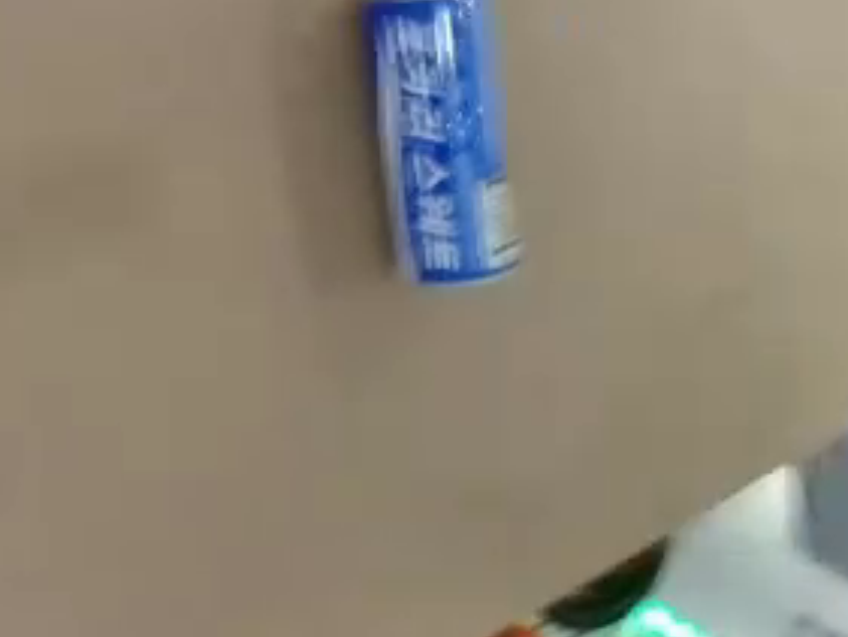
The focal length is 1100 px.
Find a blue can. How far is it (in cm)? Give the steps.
Position in the image: (436, 49)
Endpoints: (380, 141), (503, 127)
Size in the image = √((503 - 380)² + (141 - 127)²) = 124 px
True size ≈ 5.2 cm
Depth = focal length × true size / size in the image = 1100 × 5.2 / 124 = 46.1 cm
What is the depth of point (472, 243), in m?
0.461
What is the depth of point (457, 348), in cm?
52.5
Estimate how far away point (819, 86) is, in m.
0.624
